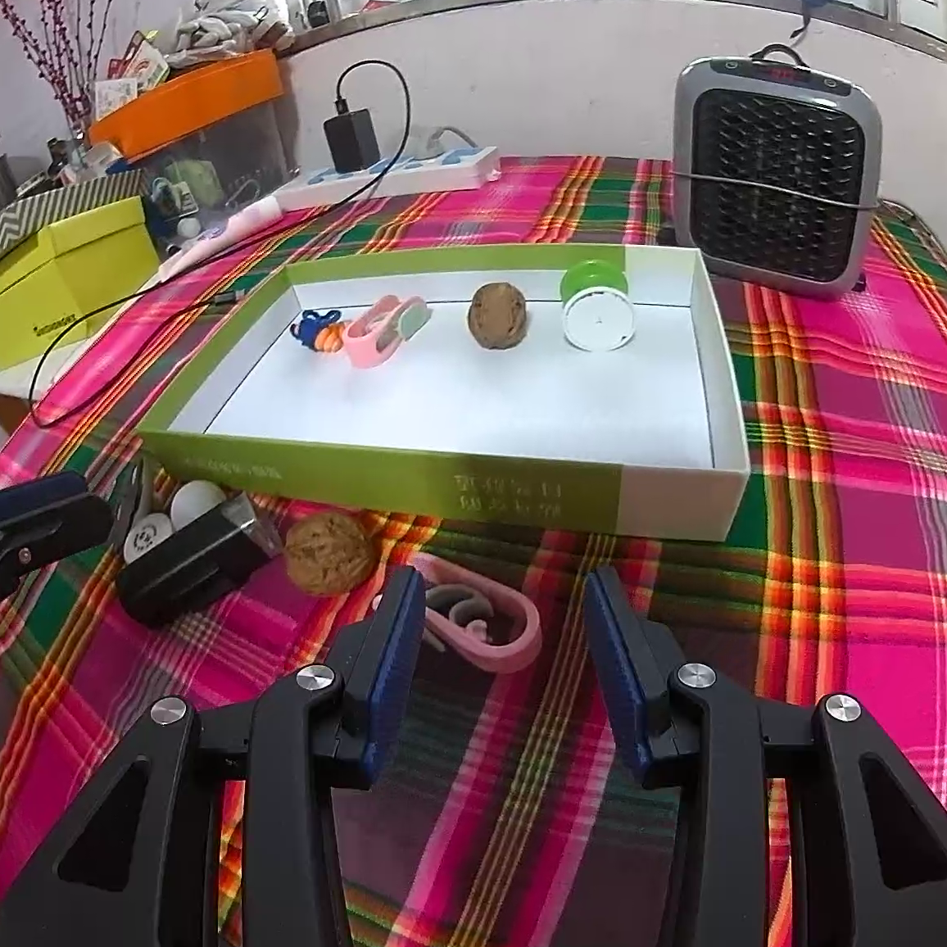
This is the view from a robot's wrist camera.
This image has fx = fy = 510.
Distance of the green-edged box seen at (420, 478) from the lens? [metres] 0.158 metres
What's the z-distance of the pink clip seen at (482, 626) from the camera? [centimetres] 13.4 centimetres
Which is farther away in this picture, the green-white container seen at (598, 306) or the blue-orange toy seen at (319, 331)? The blue-orange toy
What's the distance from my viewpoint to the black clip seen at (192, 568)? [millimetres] 148 millimetres
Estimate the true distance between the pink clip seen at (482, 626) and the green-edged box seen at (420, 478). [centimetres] 5.1 centimetres
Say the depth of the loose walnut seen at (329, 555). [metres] 0.148 metres
